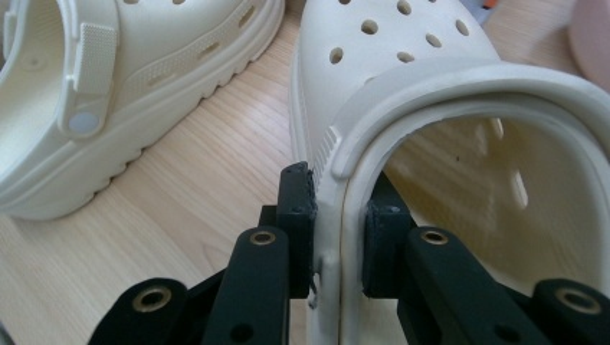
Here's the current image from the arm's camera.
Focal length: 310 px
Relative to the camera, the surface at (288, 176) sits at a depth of 97mm.
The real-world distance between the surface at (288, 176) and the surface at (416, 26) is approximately 84mm.
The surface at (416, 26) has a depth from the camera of 126mm.
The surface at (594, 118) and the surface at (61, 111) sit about 230mm from each other.
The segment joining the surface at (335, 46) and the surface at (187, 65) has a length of 129mm.
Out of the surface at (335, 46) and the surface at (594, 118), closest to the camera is the surface at (594, 118).
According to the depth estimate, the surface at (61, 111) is 173mm from the camera.
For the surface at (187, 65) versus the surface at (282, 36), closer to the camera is the surface at (187, 65).
